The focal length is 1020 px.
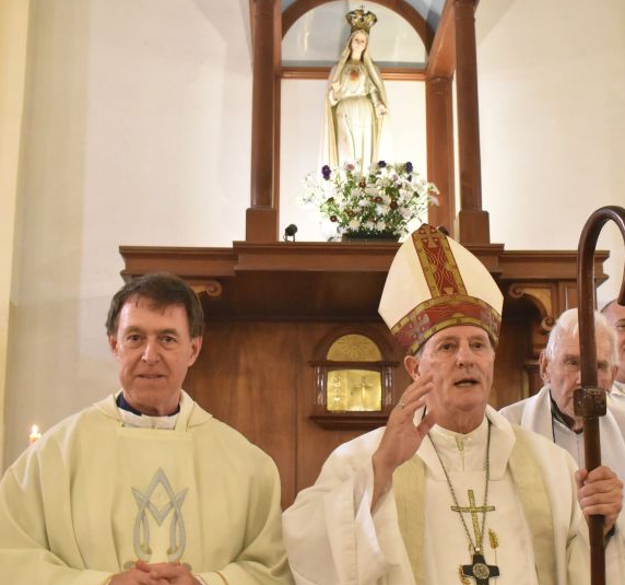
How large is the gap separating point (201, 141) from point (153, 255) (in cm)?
146

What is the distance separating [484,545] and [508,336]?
9.30 feet

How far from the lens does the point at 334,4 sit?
6807mm

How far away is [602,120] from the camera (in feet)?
21.8

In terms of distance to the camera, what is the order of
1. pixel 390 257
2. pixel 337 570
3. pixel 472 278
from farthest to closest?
pixel 390 257, pixel 472 278, pixel 337 570

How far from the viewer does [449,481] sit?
10.9 feet

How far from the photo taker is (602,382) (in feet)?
13.3

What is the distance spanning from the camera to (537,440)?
3.47 metres

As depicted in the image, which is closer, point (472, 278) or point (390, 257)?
point (472, 278)

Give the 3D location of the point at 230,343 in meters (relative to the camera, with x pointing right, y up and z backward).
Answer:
(-0.47, -0.29, -5.82)

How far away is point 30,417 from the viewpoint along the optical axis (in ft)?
19.7

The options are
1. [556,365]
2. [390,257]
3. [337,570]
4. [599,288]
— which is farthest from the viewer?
[599,288]

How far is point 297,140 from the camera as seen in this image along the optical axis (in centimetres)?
651

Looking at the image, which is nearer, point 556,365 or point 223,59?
point 556,365

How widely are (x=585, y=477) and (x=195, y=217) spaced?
3.94 meters

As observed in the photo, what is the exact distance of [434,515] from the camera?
327 centimetres

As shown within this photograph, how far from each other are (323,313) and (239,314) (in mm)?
477

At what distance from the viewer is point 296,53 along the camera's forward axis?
6.73m

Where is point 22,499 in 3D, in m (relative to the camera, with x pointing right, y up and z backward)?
(-0.93, -0.66, -3.27)

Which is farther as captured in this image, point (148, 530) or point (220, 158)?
point (220, 158)

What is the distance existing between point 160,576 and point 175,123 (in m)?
3.97

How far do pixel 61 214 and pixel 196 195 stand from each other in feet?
2.73

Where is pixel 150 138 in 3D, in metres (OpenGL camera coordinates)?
(-1.02, 0.97, -6.44)
